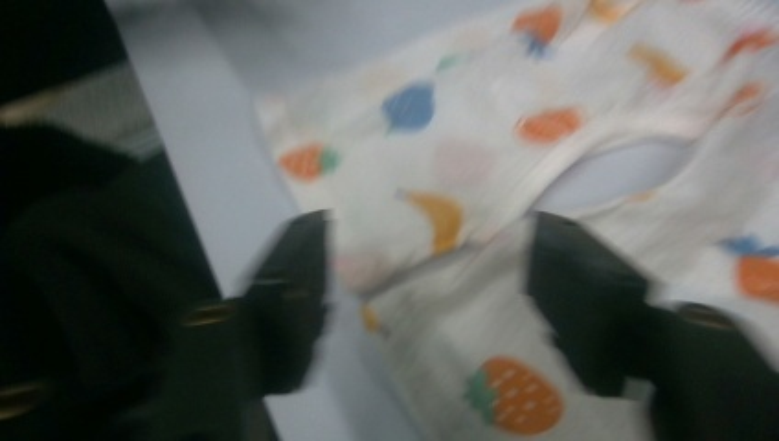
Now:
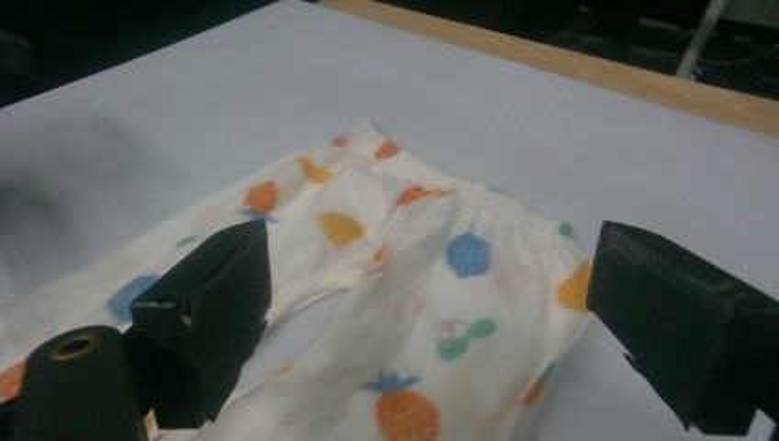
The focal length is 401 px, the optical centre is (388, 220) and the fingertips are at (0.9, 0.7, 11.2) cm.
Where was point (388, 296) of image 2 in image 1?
[749, 146]
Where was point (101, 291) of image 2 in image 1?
[368, 98]
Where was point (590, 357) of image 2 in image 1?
out of view
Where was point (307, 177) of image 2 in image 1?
[591, 10]
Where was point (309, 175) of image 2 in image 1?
[594, 8]
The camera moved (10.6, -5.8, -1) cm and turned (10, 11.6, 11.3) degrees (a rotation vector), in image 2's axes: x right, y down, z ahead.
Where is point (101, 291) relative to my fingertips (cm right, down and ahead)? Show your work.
Match in image 1: (368, 98)
Lens distortion: small
Without the rotation = (368, 98) rotated by (-10, -11.6, -11.3) degrees = (270, 182)
Parallax in x = 270 - 101 = 169 px
Pixels from centre = 270 - 388 = -118 px
Depth = (focal length * move right - pixels from centre * move ahead) / parallax = (401 * 10.6 - (-118) * (-1)) / 169 = (4250.6 - 118) / 169 = 4132.6 / 169 = 24.5 cm
Right of the camera ~ -17.8 cm
Down from the camera ~ 4.4 cm
From the fingertips = (right, down, depth) - fingertips = (-17.8, 4.4, 24.5) - (0.9, 0.7, 11.2) = (-18.7, 3.7, 13.3) cm
Would closing now pinch that exact spot? no
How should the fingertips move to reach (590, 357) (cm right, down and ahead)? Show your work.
Match in image 1: out of view, so can't triangulate
Depth ~ 19.2 cm
Right of the camera = (x - centre x) * depth / focal length = (590 - 388) * 19.2 / 401 = 9.7 cm
Down from the camera = (y - centre y) * depth / focal length = (357 - 220) * 19.2 / 401 = 6.6 cm
From the fingertips = (right, down, depth) - fingertips = (9.7, 6.6, 19.2) - (0.9, 0.7, 11.2) = (8.8, 5.9, 8.0) cm
Would closing now pinch that exact spot? no
